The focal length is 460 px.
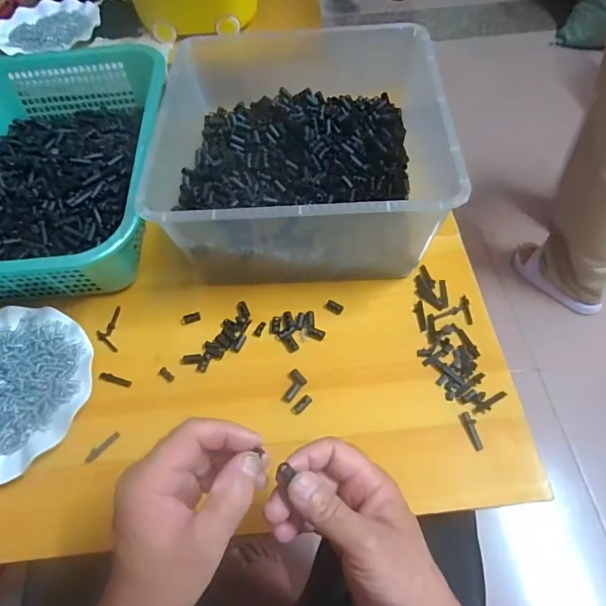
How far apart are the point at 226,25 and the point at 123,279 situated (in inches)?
20.74

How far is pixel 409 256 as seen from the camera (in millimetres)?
499

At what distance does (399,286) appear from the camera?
0.52 meters

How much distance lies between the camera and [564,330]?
1.12 meters

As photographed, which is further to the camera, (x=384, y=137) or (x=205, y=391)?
(x=384, y=137)

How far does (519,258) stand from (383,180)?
27.18 inches

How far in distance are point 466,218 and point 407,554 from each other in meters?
1.03

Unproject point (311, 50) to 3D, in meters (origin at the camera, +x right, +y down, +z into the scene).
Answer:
(0.011, -0.324, 0.590)

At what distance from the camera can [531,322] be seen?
1.07m

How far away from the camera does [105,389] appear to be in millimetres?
464

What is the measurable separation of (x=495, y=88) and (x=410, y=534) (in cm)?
149.2

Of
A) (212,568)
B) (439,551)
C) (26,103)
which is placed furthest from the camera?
(26,103)

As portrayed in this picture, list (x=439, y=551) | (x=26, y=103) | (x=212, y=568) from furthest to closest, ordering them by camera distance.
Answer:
(x=26, y=103) → (x=439, y=551) → (x=212, y=568)

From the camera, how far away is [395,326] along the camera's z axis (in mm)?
492

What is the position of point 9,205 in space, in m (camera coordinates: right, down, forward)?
(-0.348, -0.115, 0.546)

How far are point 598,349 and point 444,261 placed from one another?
76.8 centimetres

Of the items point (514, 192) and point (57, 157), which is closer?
point (57, 157)

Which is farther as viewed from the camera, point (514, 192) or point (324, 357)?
point (514, 192)

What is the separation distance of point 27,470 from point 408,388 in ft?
1.21

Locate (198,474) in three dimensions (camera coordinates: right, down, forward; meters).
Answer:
(-0.069, 0.113, 0.304)

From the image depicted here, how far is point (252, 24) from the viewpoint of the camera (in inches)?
33.26

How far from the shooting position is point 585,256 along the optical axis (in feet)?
3.16

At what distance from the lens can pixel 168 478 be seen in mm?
271
